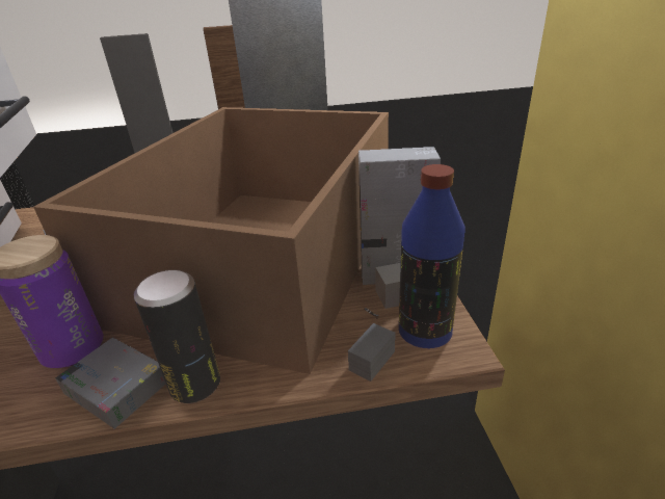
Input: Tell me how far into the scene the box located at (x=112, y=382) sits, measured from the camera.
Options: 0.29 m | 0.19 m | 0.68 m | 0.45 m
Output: 0.45 m
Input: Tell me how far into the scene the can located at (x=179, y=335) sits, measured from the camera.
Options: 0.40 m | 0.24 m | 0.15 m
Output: 0.40 m
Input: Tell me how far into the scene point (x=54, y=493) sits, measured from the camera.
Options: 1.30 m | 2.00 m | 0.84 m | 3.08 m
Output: 1.30 m
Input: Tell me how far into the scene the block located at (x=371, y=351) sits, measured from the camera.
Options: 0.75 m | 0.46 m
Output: 0.46 m
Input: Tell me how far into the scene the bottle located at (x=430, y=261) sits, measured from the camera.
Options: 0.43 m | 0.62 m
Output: 0.43 m
